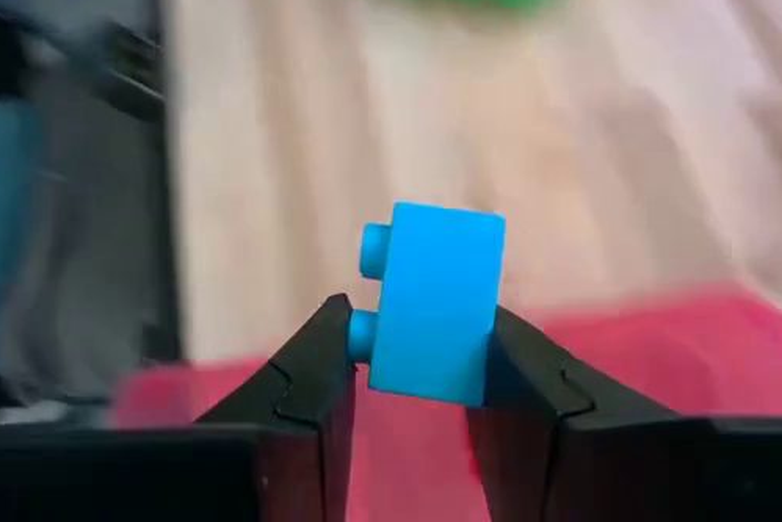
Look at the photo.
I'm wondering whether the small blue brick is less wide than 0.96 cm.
no
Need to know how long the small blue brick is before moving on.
3.4 cm
